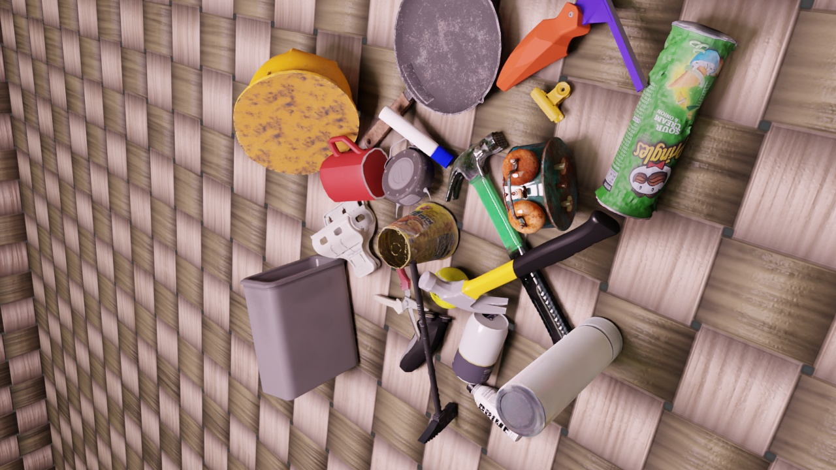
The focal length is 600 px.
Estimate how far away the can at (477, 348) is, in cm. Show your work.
Edge pixels: (492, 314), (467, 383)
Physical size parallel to the image plane ≈ 11.6 cm
Size in pixels = √((492 - 467)² + (383 - 314)²) = 73 px
Distance from the camera = focal length × physical size / size in pixels = 600 × 11.6 / 73 = 95.3 cm
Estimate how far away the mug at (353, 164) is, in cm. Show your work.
Edge pixels: (319, 168), (384, 168)
Physical size parallel to the image plane ≈ 11.0 cm
Size in pixels = 384 - 319 = 65 px
Distance from the camera = focal length × physical size / size in pixels = 600 × 11.0 / 65 = 101.5 cm
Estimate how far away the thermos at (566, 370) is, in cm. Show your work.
Edge pixels: (504, 425), (610, 321)
Physical size parallel to the image plane ≈ 18.9 cm
Size in pixels = √((610 - 504)² + (425 - 321)²) = 148 px
Distance from the camera = focal length × physical size / size in pixels = 600 × 18.9 / 148 = 76.6 cm
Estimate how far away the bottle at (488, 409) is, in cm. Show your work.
Edge pixels: (480, 384), (514, 441)
Physical size parallel to the image plane ≈ 10.7 cm
Size in pixels = √((514 - 480)² + (441 - 384)²) = 66 px
Distance from the camera = focal length × physical size / size in pixels = 600 × 10.7 / 66 = 97.3 cm
